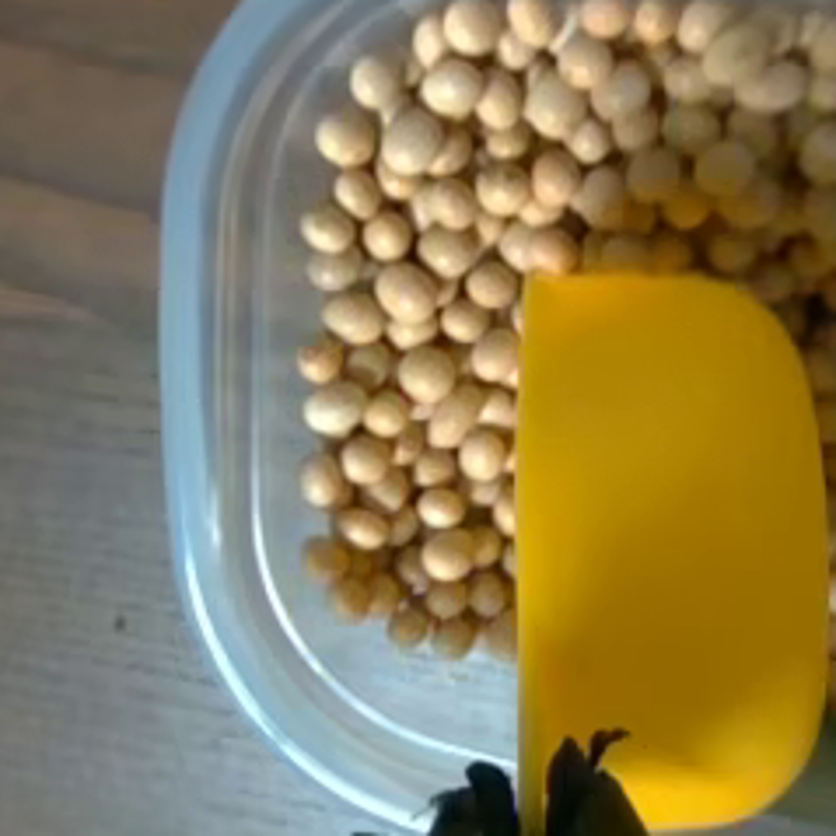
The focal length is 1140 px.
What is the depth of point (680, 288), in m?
0.127
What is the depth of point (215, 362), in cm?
14.0
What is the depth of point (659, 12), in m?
0.126
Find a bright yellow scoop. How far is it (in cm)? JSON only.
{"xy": [669, 449], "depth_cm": 11.9}
